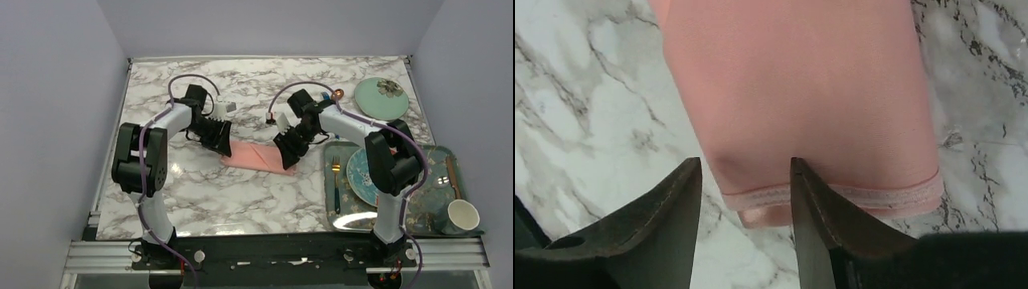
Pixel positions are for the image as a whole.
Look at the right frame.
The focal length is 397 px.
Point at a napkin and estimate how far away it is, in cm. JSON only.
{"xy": [798, 42], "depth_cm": 12.8}
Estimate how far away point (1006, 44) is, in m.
0.119
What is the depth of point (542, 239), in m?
0.289
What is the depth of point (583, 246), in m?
0.071
